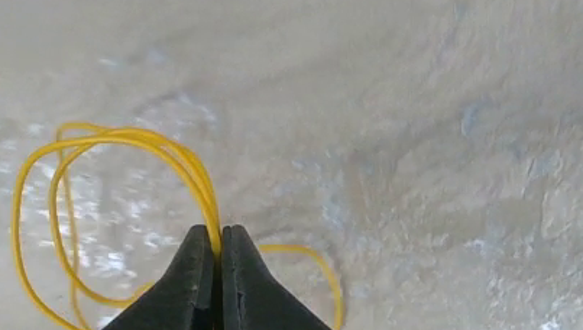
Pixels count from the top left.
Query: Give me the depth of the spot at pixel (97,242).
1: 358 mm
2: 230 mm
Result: 2
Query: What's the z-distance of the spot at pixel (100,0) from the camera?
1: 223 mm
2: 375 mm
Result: 1
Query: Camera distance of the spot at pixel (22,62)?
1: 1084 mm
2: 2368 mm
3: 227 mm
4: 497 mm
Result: 3
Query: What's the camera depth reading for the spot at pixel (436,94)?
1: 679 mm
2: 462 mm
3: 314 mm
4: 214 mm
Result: 4
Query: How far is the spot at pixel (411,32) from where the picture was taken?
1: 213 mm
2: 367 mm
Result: 1
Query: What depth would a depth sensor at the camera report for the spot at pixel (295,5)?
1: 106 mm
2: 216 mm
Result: 2
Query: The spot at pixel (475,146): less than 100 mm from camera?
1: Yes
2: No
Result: 2
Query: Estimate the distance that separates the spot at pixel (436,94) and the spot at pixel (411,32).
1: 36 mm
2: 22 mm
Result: 2
